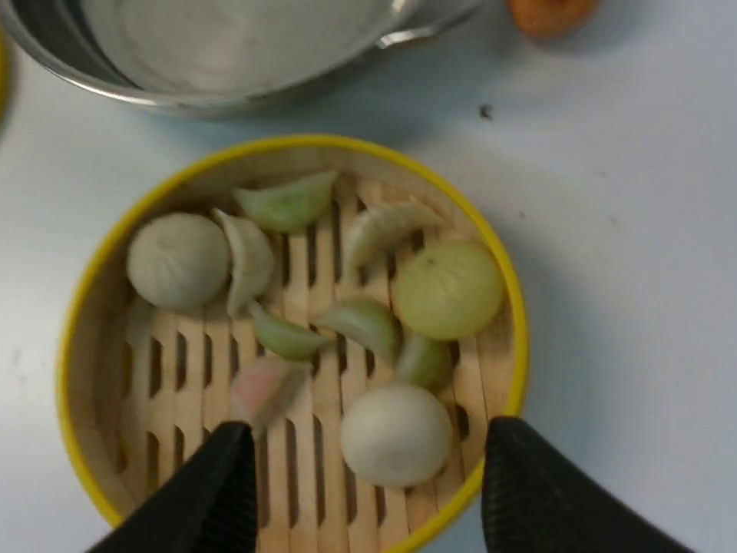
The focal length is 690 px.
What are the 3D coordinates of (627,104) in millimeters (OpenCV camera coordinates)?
(151, -101, 418)

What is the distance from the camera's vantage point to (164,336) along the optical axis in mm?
353

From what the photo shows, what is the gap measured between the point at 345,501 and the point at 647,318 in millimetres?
185

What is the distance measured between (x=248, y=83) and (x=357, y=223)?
129 mm

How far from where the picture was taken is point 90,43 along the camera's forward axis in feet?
1.36

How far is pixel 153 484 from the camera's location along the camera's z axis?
0.33m

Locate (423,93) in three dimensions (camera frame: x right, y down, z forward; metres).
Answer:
(0.033, -0.112, 0.430)

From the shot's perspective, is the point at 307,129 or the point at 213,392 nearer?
the point at 213,392

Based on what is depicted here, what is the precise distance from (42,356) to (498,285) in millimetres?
255

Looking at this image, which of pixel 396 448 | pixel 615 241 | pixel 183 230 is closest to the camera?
pixel 396 448

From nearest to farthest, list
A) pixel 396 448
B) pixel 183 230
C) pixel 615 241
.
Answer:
pixel 396 448
pixel 183 230
pixel 615 241

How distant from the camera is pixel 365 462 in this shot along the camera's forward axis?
0.29 metres

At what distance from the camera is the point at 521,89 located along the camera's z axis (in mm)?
426

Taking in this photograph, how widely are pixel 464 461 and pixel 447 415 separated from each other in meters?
0.03

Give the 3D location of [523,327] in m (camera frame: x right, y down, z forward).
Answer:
(0.069, 0.023, 0.310)

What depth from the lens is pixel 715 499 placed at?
1.119ft

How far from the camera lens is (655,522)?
34.0cm

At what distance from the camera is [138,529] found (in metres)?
0.08

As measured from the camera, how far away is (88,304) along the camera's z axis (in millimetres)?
340

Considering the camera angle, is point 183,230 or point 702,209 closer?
point 183,230

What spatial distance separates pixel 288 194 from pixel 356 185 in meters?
0.04

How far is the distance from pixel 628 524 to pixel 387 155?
0.28m
